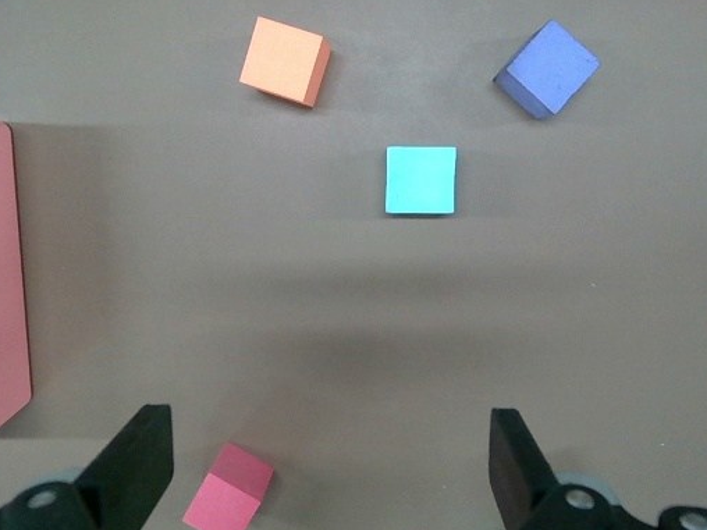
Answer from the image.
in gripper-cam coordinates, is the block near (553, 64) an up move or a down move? Up
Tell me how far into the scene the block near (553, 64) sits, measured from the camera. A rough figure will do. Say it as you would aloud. Forty-six centimetres
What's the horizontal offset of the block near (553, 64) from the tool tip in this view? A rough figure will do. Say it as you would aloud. Right: seventeen centimetres
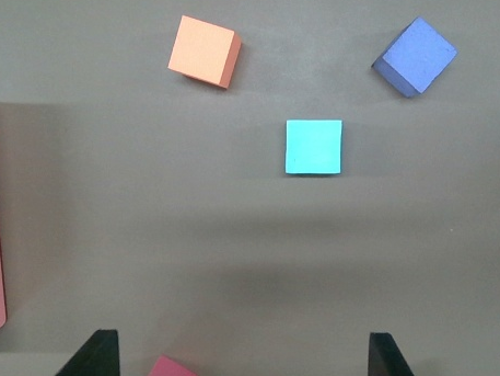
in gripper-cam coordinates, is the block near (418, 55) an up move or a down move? Up
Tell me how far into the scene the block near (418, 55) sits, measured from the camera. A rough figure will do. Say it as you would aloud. Forty-five centimetres
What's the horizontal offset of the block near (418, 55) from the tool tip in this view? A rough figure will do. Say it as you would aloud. Right: seventeen centimetres
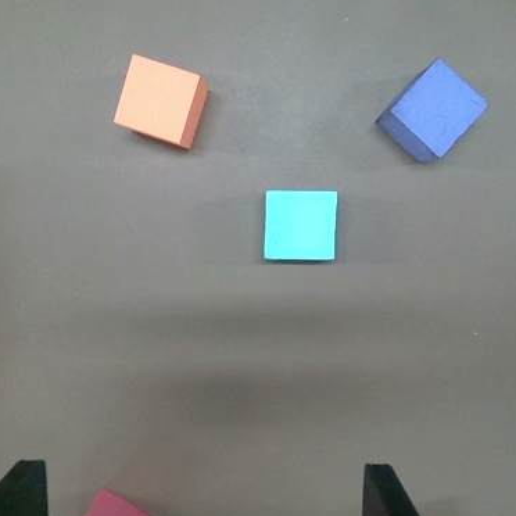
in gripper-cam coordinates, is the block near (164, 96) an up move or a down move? Up
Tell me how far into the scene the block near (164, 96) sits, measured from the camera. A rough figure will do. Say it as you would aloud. Forty-five centimetres
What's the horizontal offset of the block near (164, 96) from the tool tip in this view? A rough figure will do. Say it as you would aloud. Left: five centimetres
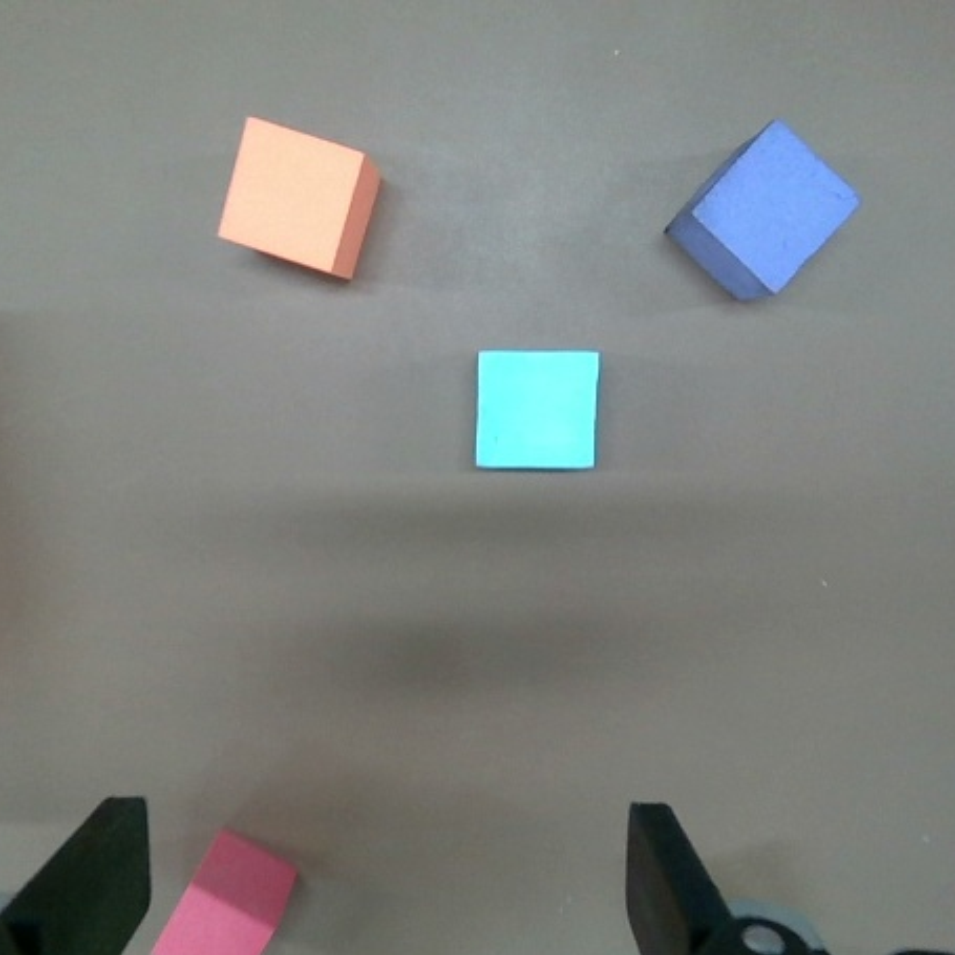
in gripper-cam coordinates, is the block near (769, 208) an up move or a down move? Up
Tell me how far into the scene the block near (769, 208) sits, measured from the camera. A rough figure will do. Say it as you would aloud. Thirty-nine centimetres
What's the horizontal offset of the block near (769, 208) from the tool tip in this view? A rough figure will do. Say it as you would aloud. Right: seventeen centimetres
